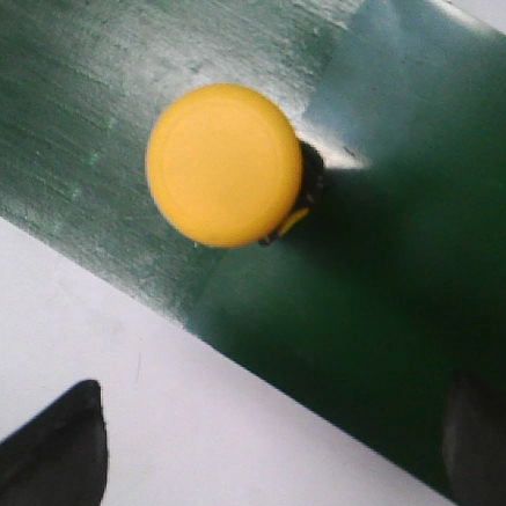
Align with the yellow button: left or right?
left
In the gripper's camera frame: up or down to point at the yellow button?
up
